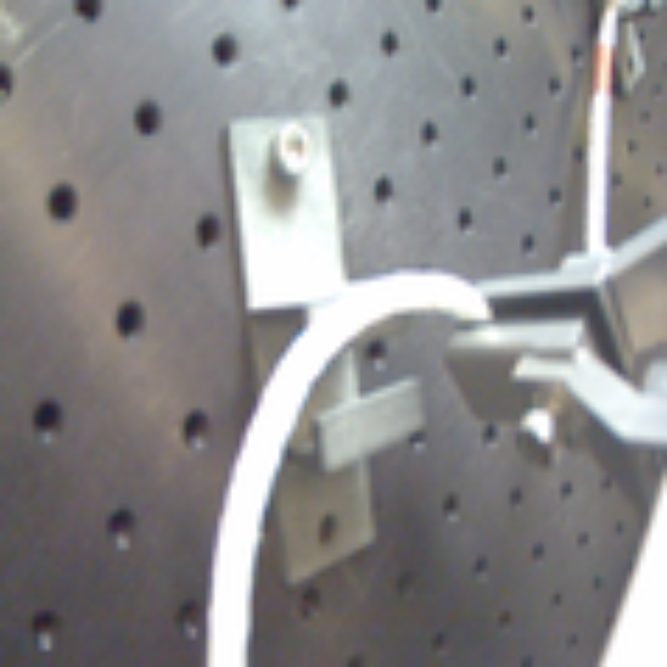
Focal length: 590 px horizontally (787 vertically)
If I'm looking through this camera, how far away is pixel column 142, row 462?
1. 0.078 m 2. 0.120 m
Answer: 2
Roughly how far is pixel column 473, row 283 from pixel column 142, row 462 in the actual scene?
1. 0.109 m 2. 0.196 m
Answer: 1
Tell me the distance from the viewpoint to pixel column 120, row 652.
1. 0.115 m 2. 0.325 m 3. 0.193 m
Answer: 1
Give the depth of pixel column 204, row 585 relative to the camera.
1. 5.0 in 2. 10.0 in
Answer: 1
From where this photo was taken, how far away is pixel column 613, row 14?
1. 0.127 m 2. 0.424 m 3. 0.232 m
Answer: 3
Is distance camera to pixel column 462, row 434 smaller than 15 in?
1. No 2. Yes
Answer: 2
